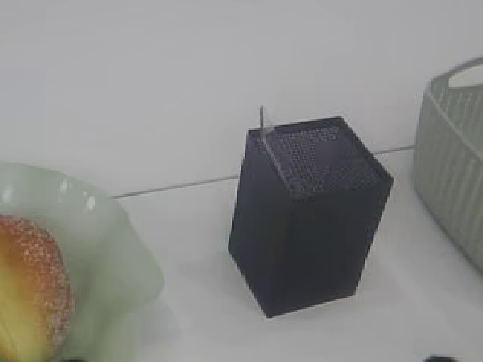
1. Give me the width of the black pen holder at (314, 190), please. A rough figure will do.
4 inches
2. Find the distance between the black pen holder at (314, 190) and the camera. A rough figure will do.
18 inches
